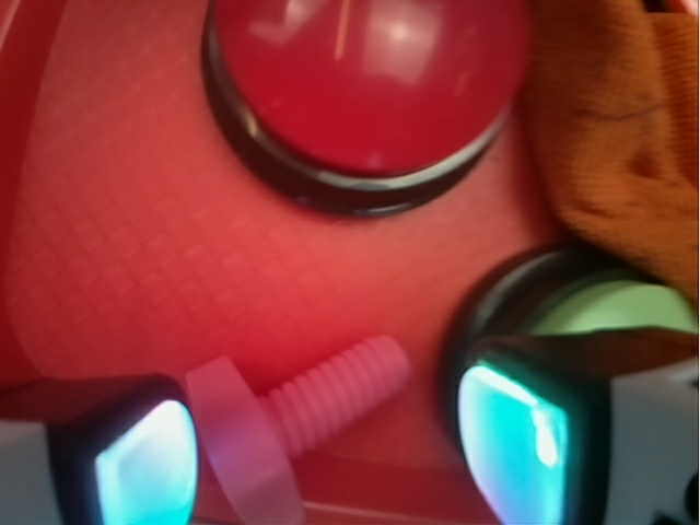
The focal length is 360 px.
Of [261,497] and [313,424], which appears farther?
[313,424]

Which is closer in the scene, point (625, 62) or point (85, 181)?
point (625, 62)

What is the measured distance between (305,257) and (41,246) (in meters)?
0.078

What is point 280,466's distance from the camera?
70mm

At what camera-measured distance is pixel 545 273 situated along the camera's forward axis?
0.099m

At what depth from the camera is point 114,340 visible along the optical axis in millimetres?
104

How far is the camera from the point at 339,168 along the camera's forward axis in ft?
0.260

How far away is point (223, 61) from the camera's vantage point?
7.7 cm

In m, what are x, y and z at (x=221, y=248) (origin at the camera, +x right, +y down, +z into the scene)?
(-0.032, -0.006, 0.105)

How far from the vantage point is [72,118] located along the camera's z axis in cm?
9.8

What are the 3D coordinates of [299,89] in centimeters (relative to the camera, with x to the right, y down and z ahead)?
(-0.7, -3.7, 7.5)

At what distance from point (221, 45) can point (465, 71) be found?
0.174ft

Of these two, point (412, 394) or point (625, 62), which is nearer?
point (625, 62)

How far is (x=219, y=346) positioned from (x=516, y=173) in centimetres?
10.6

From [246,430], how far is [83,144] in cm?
9.1

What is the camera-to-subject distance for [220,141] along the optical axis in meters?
0.103

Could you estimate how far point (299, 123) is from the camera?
7.6 centimetres

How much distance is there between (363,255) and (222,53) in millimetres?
64

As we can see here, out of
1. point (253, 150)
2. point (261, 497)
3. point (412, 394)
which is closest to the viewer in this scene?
point (261, 497)

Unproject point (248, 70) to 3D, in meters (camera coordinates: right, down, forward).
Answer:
(-0.018, -0.042, 0.075)

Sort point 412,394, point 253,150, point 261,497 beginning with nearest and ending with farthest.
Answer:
point 261,497, point 253,150, point 412,394

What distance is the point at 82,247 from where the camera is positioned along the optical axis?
0.101 meters

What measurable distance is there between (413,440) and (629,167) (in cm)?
10.2
